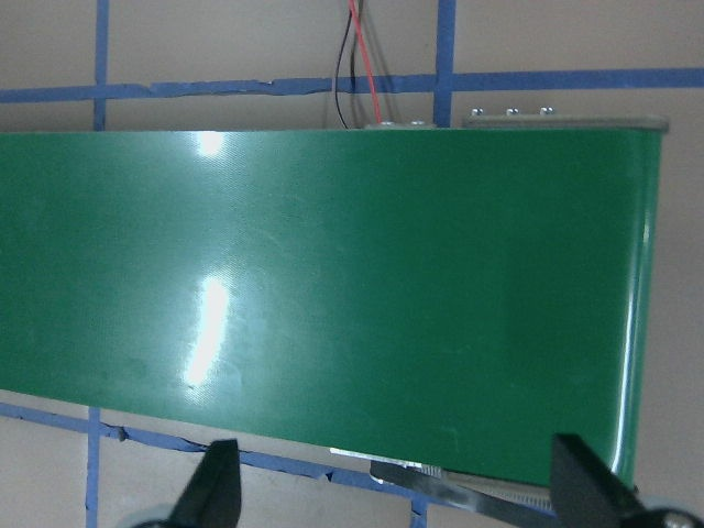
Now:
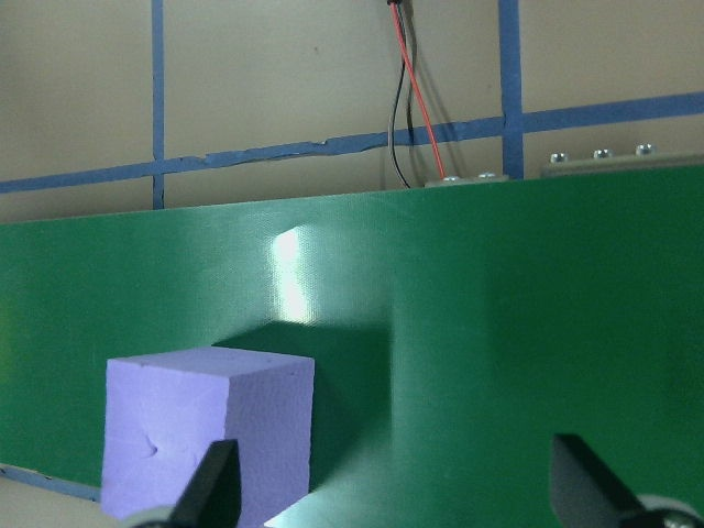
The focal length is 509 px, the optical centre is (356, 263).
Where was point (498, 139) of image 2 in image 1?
[430, 94]
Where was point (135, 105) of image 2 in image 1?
[77, 25]
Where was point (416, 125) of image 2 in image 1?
[358, 75]
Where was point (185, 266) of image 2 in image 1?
[132, 187]
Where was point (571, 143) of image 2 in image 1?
[491, 104]
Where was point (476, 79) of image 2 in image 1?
[415, 37]
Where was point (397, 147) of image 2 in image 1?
[340, 93]
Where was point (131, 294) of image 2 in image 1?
[75, 211]
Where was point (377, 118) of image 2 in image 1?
[323, 64]
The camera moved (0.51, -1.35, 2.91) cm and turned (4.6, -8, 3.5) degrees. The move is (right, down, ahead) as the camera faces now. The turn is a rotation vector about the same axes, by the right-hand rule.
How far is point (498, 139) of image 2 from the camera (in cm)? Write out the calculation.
In image 1: (430, 94)
Lens distortion: small
Without the rotation = (430, 94) rotated by (-4.6, 8, -3.5) degrees = (492, 128)
Disparity in y = 128 − 139 = -11 px
Pixels from centre = 128 − 263 = -135 px
Depth = (focal length × move down − pixels from centre × move ahead) ÷ disparity = (509 × (-1.35) − (-135) × 2.91) ÷ (-11) = (-687.15 − (-392.85)) ÷ (-11) = -294.3 ÷ (-11) = 26.8 cm
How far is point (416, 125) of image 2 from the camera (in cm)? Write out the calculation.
In image 1: (358, 75)
Lens distortion: small
Without the rotation = (358, 75) rotated by (-4.6, 8, -3.5) degrees = (418, 117)
Disparity in y = 117 − 125 = -8 px, too small to triangulate
Depth by eye ≈ 27.5 cm
